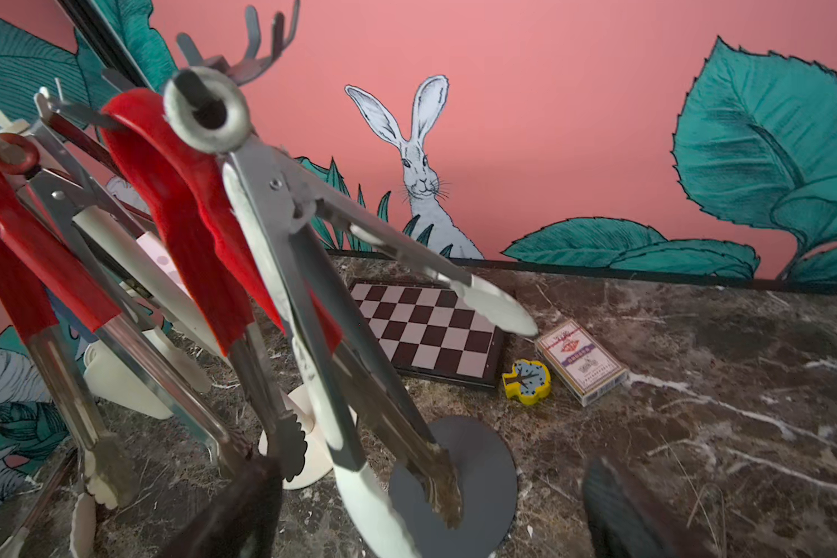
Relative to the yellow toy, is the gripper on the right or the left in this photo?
left
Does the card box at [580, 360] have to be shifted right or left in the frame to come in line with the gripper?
left
